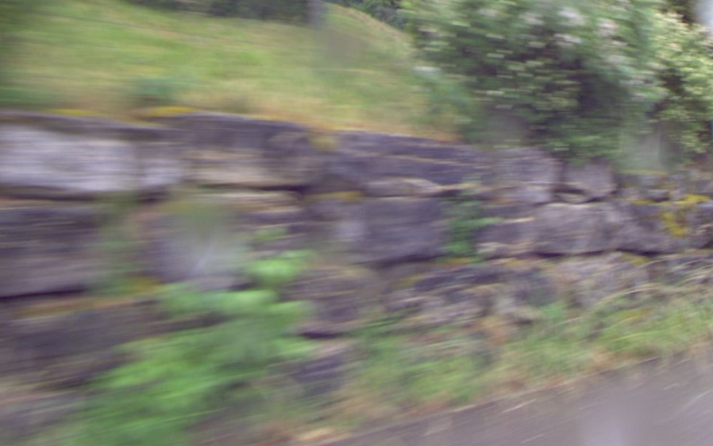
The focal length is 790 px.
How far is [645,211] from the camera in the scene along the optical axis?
278 inches

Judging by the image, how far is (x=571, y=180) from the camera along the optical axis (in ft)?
21.1

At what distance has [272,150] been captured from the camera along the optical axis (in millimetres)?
4693

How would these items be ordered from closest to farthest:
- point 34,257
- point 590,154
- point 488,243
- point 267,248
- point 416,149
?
point 34,257 → point 267,248 → point 416,149 → point 488,243 → point 590,154

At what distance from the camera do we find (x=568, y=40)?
233 inches

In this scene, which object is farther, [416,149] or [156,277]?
[416,149]

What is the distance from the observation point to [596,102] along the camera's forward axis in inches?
254

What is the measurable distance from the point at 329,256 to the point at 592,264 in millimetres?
2602

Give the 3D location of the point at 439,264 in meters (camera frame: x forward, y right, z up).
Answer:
(5.38, 0.58, -0.27)

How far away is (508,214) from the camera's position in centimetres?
585

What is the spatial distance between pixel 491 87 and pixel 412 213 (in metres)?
1.62

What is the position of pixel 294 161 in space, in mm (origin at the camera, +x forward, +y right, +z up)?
(4750, -363, 356)

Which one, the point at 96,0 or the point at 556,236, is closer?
the point at 556,236

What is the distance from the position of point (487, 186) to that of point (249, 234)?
2171 millimetres

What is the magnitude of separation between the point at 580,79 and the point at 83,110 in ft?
12.7

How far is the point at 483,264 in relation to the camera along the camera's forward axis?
5843mm

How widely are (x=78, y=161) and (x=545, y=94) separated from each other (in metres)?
3.67

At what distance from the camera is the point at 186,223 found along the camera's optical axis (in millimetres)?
4303

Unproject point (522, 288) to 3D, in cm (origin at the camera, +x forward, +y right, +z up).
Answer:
(577, 124, -47)

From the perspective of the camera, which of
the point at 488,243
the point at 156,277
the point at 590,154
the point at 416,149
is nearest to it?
the point at 156,277

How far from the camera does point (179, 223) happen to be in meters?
4.24

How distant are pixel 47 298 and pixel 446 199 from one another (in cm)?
267

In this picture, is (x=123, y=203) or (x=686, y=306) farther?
(x=686, y=306)
